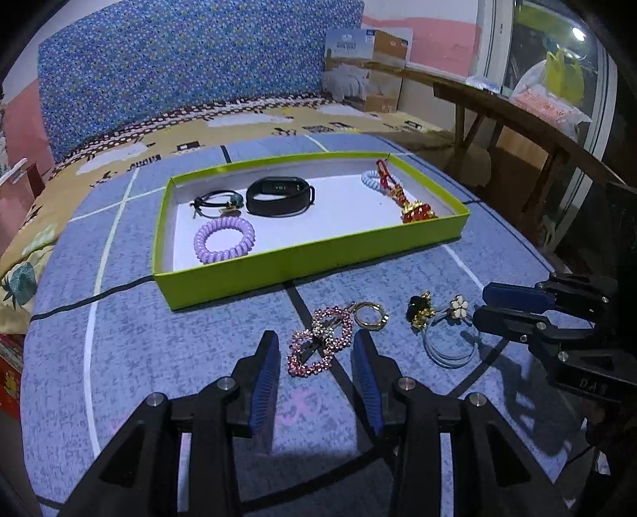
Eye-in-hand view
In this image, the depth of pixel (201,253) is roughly 17.4 centimetres.
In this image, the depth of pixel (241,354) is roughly 13.0 centimetres.
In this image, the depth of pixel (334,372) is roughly 12.7 centimetres.
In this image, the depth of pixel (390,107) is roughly 115.3 centimetres.
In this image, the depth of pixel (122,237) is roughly 19.0 centimetres.
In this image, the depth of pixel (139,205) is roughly 23.1 centimetres.
